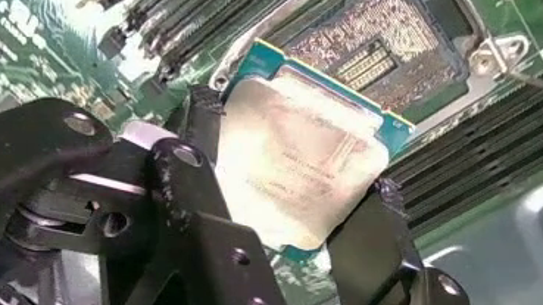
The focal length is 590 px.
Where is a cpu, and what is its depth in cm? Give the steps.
Position in the image: (302, 151)
Endpoints: (221, 117), (361, 196)
Size in pixels = sqrt((361 - 221)^2 + (196 - 117)^2) = 161 px
Physical size ≈ 4.1 cm
Depth = focal length * physical size / size in pixels = 590 * 4.1 / 161 = 15.0 cm
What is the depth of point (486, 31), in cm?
20.6
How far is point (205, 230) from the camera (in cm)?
8.8
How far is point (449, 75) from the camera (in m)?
0.21
